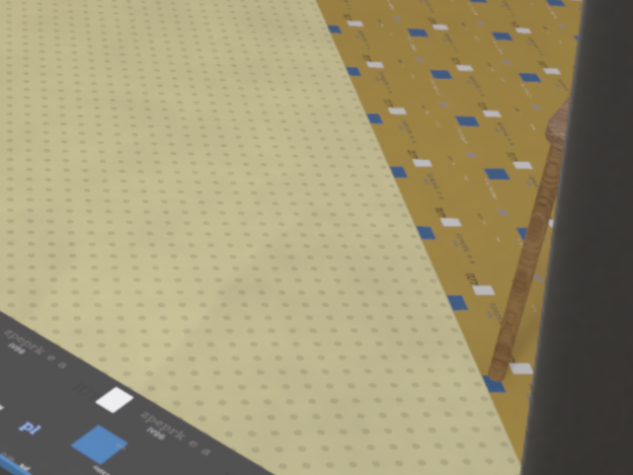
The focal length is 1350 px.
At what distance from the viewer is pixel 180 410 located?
2.583 feet

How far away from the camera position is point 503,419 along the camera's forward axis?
2103 millimetres

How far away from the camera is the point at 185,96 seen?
1.107 meters

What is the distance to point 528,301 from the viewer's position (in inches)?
93.66

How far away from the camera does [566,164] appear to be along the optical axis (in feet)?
0.972

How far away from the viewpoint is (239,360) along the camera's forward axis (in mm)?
833

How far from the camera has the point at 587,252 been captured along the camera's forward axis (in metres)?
0.297

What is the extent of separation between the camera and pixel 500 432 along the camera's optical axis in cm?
81.3

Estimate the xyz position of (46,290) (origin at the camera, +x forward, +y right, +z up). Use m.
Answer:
(0.864, -0.174, -0.034)

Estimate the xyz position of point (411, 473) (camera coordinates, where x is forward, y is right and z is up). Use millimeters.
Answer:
(771, 54, -135)

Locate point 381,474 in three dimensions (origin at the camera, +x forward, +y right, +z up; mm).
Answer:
(767, 37, -135)

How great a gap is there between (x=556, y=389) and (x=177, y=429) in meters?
0.176

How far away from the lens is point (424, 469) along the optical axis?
77.6 cm

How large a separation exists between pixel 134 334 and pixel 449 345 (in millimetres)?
204
